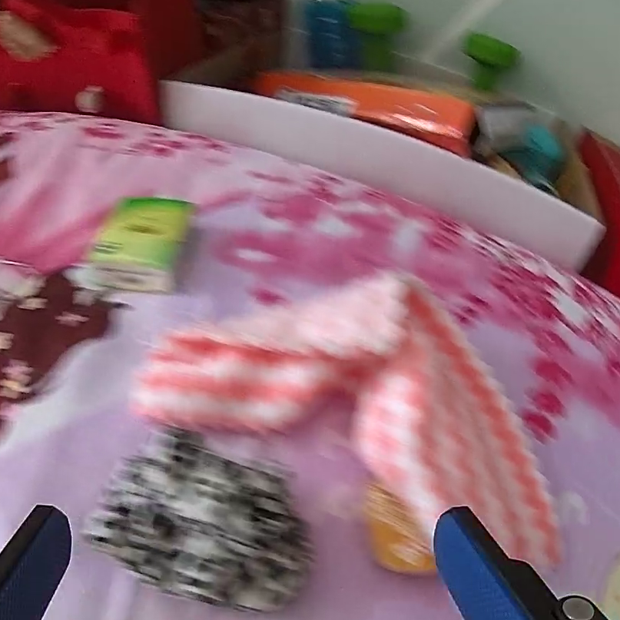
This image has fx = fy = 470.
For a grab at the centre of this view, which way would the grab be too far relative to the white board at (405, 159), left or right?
left

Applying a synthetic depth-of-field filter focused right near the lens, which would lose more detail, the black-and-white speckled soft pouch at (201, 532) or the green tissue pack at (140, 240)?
the green tissue pack

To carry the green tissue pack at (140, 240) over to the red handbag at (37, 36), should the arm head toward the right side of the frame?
no

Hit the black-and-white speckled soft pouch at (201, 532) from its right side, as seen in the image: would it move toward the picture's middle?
no

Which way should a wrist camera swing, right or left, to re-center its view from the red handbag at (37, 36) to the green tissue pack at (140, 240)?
right

